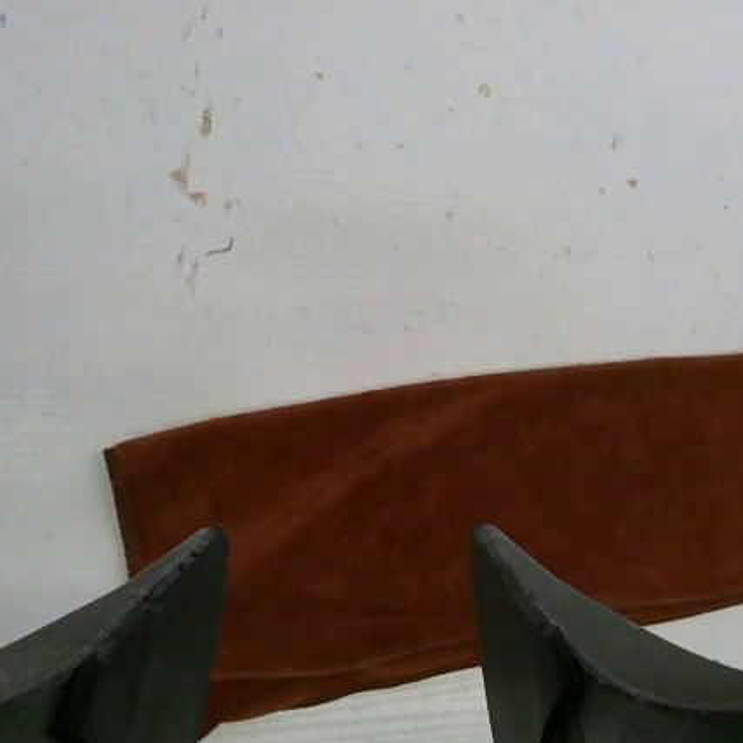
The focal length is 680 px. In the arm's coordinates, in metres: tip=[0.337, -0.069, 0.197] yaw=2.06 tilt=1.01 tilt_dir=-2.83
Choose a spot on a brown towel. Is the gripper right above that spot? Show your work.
Brown towel: pixel (691, 486)
Going straight down, the gripper lands at: (261, 529)
Offset right in the image: about 0.248 m
Offset up in the image: about 0.024 m
Image right, in the arm's axes = (cos(yaw), sin(yaw)) = (cos(2.06), sin(2.06)) = (-0.470, 0.883)
Image up, in the arm's axes = (-sin(yaw), cos(yaw)) = (-0.883, -0.470)
Move = offset right * image right + offset up * image up = 0.248 * (-0.470, 0.883) + 0.024 * (-0.883, -0.470) = (-0.138, 0.208) m
Goal = tip + move = (0.337, -0.069) + (-0.138, 0.208) = (0.199, 0.139) m
Distance to move = sqrt((-0.138)^2 + 0.208^2) = 0.250 m
Lined up (within 0.02 m)? 0.250 >= 0.02, so no
